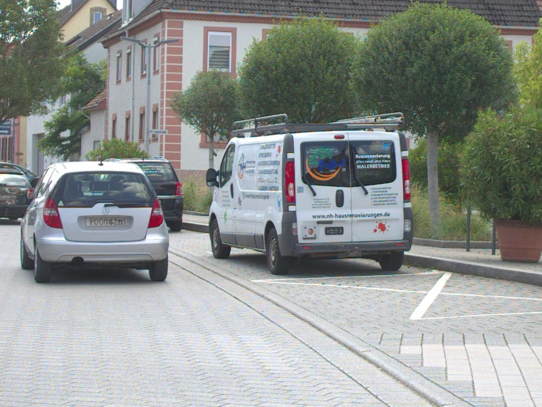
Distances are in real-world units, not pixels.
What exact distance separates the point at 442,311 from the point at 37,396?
653cm

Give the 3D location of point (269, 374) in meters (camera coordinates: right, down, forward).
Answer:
(-0.01, 1.34, 11.90)

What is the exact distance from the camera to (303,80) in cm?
3335

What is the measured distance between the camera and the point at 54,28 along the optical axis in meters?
58.4

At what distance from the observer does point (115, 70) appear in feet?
258

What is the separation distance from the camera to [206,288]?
19860 mm

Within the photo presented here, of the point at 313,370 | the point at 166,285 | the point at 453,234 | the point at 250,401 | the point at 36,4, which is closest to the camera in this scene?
the point at 250,401

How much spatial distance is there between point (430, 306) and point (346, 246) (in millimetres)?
3561

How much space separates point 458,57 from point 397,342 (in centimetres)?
1363

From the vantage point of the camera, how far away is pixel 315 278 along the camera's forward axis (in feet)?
68.8

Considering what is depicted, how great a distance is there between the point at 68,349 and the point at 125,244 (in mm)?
5945

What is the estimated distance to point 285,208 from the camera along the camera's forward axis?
20.8 m

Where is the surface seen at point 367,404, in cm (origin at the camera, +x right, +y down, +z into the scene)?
(66, 136, 1030)

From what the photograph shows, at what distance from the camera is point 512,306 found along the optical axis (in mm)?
16677

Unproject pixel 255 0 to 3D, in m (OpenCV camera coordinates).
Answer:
(-0.58, -7.63, 57.48)

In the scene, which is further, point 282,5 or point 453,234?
point 282,5

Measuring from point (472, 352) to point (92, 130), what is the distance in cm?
6257

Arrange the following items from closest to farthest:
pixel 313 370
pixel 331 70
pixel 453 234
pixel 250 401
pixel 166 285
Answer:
pixel 250 401 < pixel 313 370 < pixel 166 285 < pixel 453 234 < pixel 331 70

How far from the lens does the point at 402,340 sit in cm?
1380

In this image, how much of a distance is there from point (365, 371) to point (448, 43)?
1556 centimetres

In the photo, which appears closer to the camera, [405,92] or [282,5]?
[405,92]

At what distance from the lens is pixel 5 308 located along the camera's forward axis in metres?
17.0

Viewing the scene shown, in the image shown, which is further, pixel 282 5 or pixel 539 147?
pixel 282 5
